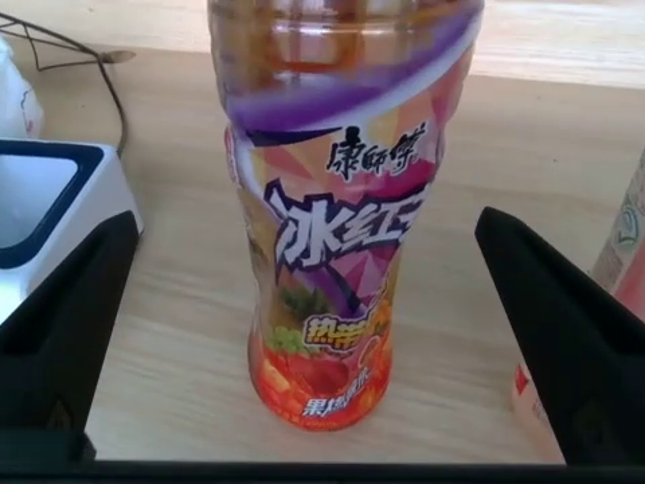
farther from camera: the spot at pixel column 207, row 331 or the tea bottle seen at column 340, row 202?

I think the spot at pixel column 207, row 331.

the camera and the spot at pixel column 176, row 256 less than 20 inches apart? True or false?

True

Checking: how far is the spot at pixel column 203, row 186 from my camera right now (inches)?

Close to 13.1 inches.

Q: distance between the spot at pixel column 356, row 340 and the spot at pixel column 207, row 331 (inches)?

roughly 4.6 inches

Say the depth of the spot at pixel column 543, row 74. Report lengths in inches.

The depth is 18.7 inches.

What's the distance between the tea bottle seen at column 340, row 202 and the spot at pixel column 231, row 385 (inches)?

roughly 5.6 inches

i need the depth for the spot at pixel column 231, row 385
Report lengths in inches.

The depth is 8.3 inches.

